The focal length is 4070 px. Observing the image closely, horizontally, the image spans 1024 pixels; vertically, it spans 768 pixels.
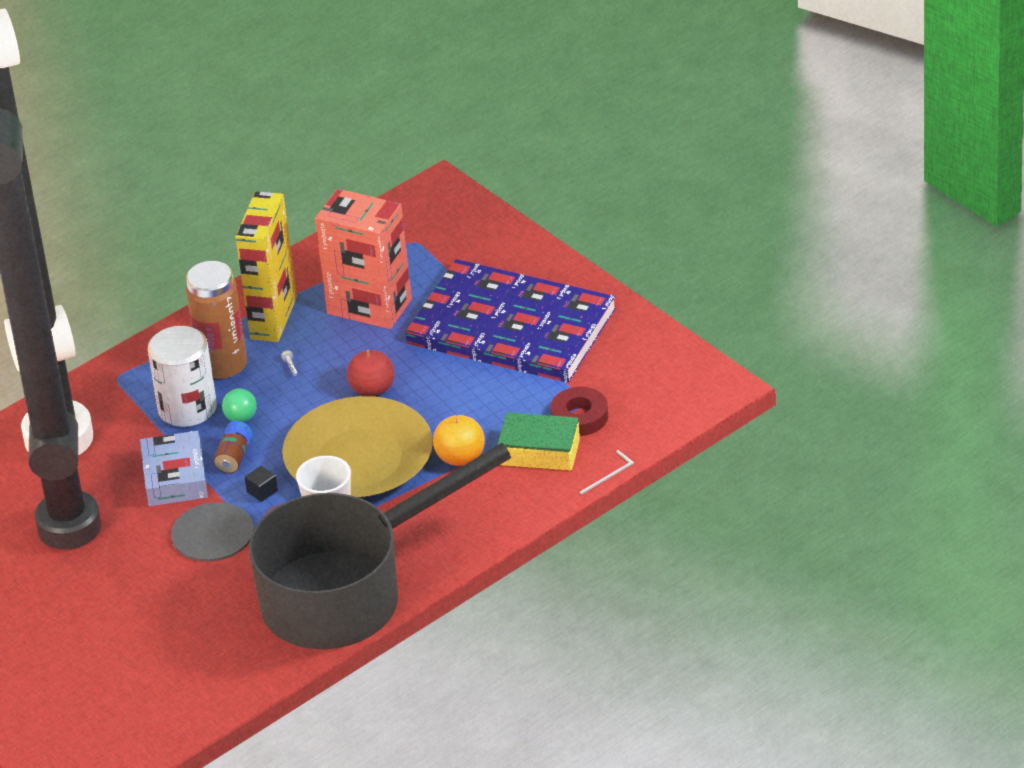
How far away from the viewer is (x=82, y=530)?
16.107 ft

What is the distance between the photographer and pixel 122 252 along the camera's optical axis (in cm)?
641.2

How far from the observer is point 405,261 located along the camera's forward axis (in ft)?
17.021

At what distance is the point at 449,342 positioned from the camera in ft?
16.857

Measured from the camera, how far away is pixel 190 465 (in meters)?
4.980

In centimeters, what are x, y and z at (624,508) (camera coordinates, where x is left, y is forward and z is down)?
(-16.3, 589.0, 18.0)

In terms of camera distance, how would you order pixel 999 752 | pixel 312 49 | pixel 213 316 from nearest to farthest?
pixel 213 316 → pixel 999 752 → pixel 312 49

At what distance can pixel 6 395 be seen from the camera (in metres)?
6.171

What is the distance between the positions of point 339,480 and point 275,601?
0.711 ft

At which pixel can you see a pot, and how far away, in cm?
[339, 560], 487.4 cm

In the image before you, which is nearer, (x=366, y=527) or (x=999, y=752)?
(x=366, y=527)

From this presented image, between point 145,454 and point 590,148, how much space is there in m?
1.699

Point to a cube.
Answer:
[261, 483]

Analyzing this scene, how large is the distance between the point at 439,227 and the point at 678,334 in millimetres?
390

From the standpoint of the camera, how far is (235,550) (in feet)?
16.073

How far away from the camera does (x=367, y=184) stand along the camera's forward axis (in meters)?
6.499

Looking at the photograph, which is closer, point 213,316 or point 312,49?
point 213,316

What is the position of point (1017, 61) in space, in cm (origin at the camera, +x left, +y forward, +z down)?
(-76.1, 612.7, -48.5)

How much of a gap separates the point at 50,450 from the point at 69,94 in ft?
6.557
